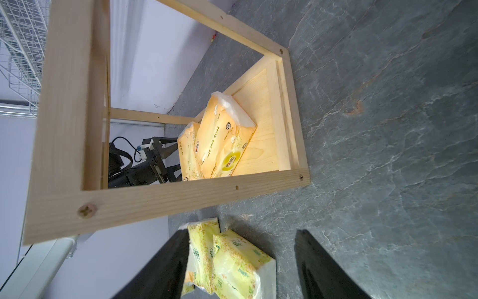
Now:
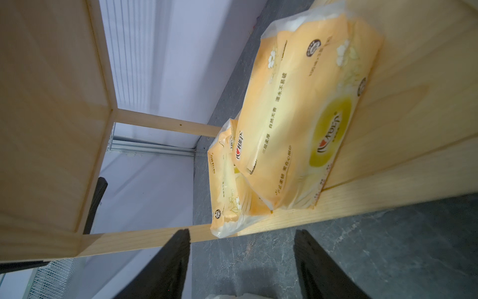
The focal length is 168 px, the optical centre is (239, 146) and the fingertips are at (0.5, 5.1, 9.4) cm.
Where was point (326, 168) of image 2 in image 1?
[230, 170]
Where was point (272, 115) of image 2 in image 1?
[212, 142]
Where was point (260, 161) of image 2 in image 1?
[205, 160]
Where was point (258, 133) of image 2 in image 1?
[206, 147]
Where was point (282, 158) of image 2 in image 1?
[213, 164]
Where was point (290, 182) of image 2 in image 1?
[215, 175]
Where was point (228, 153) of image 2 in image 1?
[191, 144]
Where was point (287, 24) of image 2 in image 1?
[222, 101]
